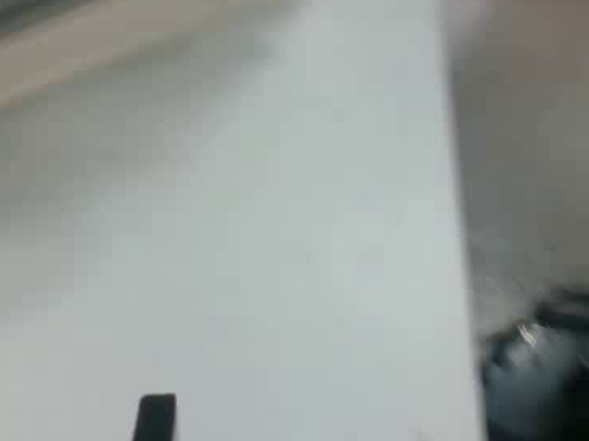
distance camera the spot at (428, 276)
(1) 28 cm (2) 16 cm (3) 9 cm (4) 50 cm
(4) 50 cm

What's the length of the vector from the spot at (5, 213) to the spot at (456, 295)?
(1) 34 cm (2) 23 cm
(2) 23 cm

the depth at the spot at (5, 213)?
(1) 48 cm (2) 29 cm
(1) 48 cm

